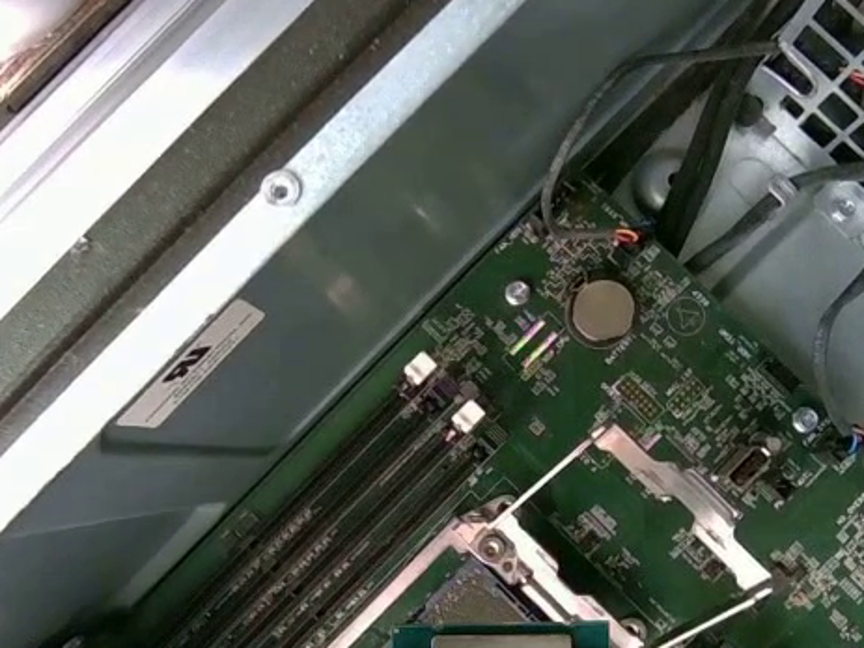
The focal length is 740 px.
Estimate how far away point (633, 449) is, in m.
0.235
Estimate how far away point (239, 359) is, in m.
0.147
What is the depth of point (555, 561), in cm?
23.0
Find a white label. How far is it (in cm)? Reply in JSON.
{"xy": [241, 318], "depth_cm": 13.1}
